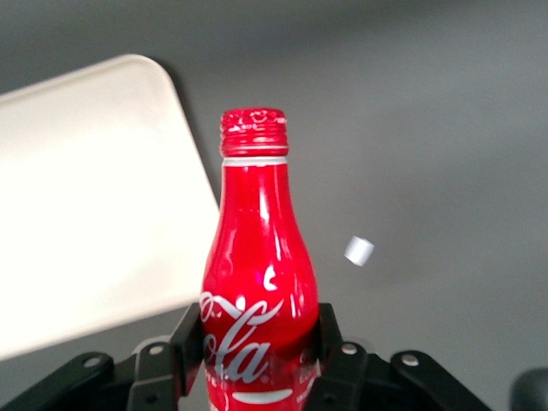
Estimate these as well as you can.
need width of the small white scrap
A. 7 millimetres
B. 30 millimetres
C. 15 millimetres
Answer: B
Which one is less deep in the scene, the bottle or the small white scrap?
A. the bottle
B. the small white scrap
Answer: A
